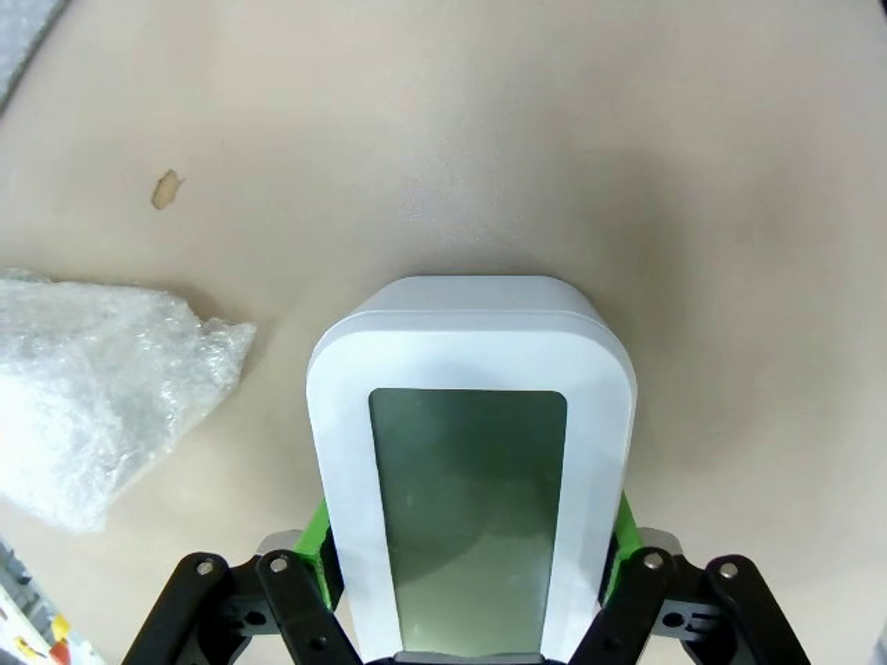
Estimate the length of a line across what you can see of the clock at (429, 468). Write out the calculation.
Physical size: about 6.1 cm
Edges: (320, 468), (624, 468)
Size in the image = 624 - 320 = 304 px
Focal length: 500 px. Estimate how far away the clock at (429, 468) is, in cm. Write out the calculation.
Depth = focal length * physical size / size in the image = 500 * 6.1 / 304 = 10.0 cm
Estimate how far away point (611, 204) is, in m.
0.124
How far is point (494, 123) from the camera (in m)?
0.122
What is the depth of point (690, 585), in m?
0.087
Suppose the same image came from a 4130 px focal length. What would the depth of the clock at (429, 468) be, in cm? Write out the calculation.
Depth = focal length * physical size / size in the image = 4130 * 6.1 / 304 = 82.9 cm
